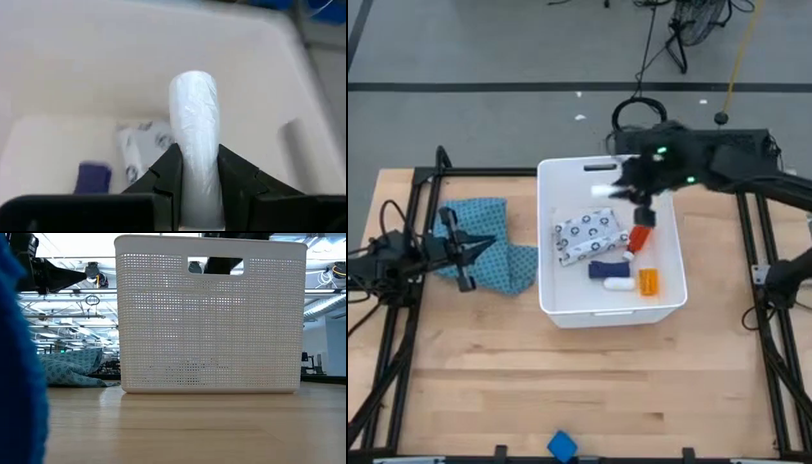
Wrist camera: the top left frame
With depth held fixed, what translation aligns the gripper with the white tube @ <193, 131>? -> Left: 0.3 centimetres, up: 1.6 centimetres
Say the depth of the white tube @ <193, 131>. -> Approx. 9.4 centimetres
